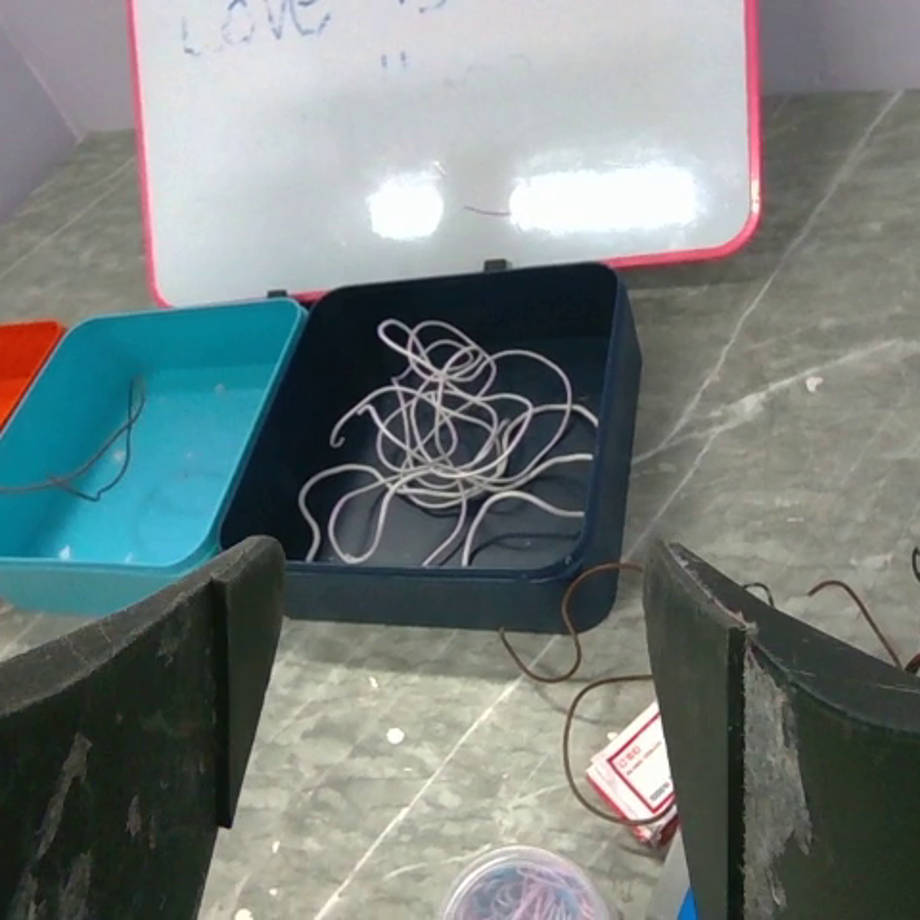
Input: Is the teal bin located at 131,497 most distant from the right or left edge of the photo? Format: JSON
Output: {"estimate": "right"}
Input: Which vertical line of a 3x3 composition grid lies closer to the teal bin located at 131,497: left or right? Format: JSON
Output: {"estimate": "left"}
